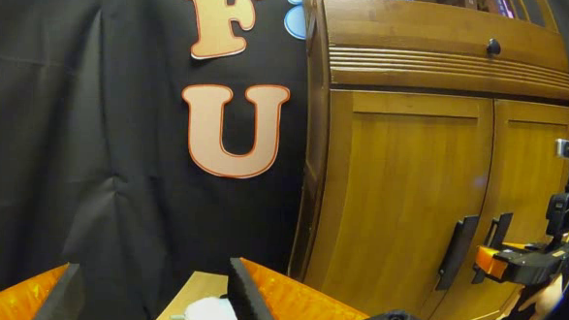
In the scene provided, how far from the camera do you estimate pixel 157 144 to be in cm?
98.6

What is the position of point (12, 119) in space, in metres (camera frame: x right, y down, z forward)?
(-0.604, -0.093, 0.494)

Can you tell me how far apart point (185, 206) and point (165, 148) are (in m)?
0.234

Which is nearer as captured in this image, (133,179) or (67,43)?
(67,43)

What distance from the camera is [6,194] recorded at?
47.5cm

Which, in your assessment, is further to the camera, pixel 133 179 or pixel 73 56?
pixel 133 179

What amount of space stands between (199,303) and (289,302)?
630mm

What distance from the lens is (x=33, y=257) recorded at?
59.7 cm

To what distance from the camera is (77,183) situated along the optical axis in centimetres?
79.1

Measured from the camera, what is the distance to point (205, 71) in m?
0.939

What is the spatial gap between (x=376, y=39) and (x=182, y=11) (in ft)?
2.635

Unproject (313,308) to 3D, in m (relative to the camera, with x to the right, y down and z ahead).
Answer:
(0.018, 0.066, 0.114)

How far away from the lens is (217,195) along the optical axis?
3.255ft

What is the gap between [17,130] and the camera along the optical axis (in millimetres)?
515

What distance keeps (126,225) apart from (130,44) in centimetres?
74.9

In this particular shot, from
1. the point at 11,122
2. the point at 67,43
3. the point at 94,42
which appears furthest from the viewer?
the point at 94,42

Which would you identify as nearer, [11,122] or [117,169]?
[11,122]

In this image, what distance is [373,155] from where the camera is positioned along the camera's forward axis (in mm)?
436

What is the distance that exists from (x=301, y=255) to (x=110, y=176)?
745mm

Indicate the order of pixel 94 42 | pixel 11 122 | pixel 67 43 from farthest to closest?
pixel 94 42, pixel 67 43, pixel 11 122

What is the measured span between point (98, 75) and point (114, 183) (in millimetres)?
442

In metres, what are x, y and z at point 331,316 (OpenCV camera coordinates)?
(0.025, 0.067, 0.107)

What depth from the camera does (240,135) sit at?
0.952 metres
